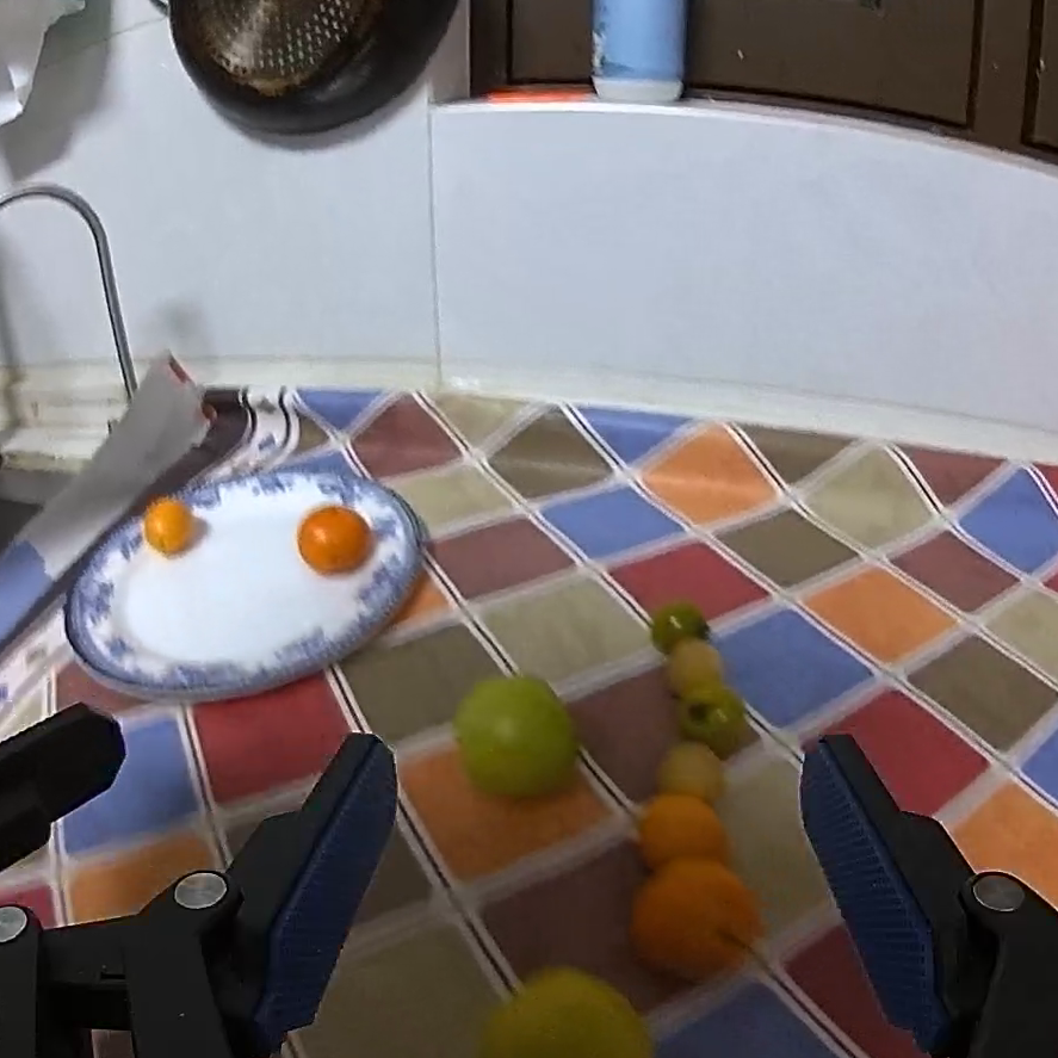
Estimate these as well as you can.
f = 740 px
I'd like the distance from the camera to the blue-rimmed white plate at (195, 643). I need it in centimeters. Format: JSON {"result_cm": 33.8}
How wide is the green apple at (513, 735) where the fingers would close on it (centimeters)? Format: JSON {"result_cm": 4.4}
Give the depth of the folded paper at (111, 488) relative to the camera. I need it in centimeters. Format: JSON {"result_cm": 44.1}
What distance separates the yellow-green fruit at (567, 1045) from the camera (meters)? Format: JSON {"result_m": 0.158}
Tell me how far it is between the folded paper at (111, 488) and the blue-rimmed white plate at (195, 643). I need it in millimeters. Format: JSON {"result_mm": 195}
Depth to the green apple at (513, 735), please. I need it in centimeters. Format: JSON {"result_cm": 25.9}
